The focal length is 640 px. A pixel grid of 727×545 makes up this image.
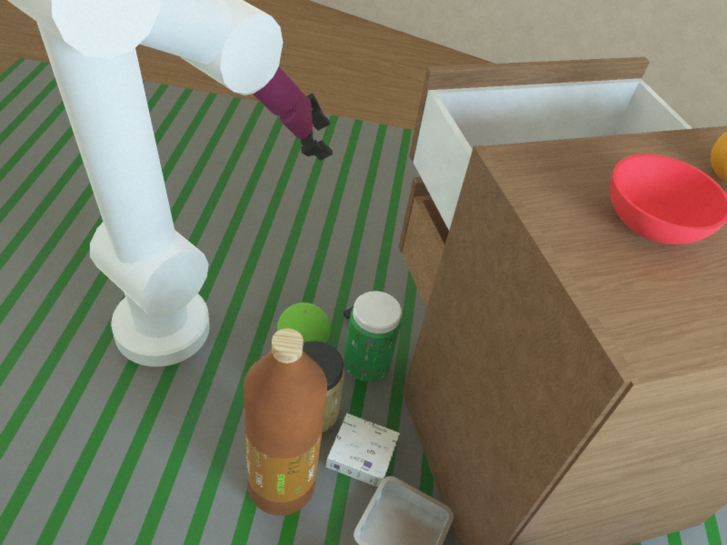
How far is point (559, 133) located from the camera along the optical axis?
0.87 metres

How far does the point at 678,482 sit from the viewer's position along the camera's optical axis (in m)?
0.68

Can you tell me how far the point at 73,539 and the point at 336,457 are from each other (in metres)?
0.33

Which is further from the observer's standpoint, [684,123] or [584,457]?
[684,123]

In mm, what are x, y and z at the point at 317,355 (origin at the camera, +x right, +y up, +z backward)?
(-60, -109, -839)

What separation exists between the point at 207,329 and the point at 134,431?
0.18 metres

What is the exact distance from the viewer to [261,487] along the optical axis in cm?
76.5

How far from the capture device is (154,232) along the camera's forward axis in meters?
0.79

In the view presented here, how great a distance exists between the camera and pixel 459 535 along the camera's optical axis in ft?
2.63

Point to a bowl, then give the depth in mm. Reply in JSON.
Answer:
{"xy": [667, 199], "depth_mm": 591}

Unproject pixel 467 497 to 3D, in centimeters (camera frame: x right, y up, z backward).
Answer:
(12.4, -26.8, -76.1)

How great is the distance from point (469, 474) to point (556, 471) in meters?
0.20

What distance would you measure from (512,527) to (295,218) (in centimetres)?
70.5

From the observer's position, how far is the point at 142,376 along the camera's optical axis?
92.6cm

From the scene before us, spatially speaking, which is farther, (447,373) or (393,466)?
(393,466)

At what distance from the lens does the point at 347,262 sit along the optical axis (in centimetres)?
112.8

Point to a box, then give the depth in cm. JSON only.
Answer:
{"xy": [363, 450], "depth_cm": 85.5}

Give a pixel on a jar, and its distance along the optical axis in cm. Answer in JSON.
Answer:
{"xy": [372, 335], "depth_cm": 87.7}

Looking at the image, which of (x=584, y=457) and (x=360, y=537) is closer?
(x=584, y=457)

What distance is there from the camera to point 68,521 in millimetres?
777

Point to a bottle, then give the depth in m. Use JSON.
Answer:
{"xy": [283, 425], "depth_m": 0.646}
